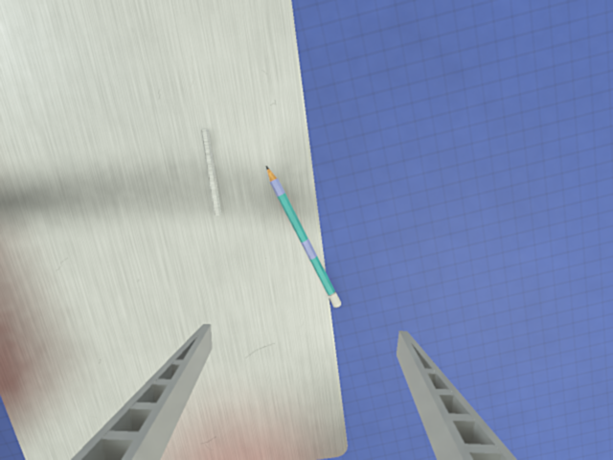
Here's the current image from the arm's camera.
(1) i need the depth for the pencil at column 303, row 239
Answer in cm.
Solution: 26.9 centimetres.
(2) Camera-to-surface at column 27, row 203 range (cm)?
Solution: 26.4 centimetres.
(3) Check: the surface at column 98, row 361 nearer than 70 centimetres to camera? True or false?
Solution: True.
(4) What's the depth to the surface at column 274, row 354 (cm)?
Solution: 29.9 centimetres.
(5) Let me know the depth of the surface at column 434, row 80. Answer in cm.
Solution: 25.2 centimetres.
(6) Compute the depth of the surface at column 482, row 196 in camera coordinates. Answer in cm.
Solution: 27.3 centimetres.
(7) How far back from the lens is the surface at column 318, row 260 (cm)?
Solution: 27.6 centimetres.
(8) Give the depth of the surface at column 151, row 310 relative to the camera. Answer in cm.
Solution: 28.7 centimetres.
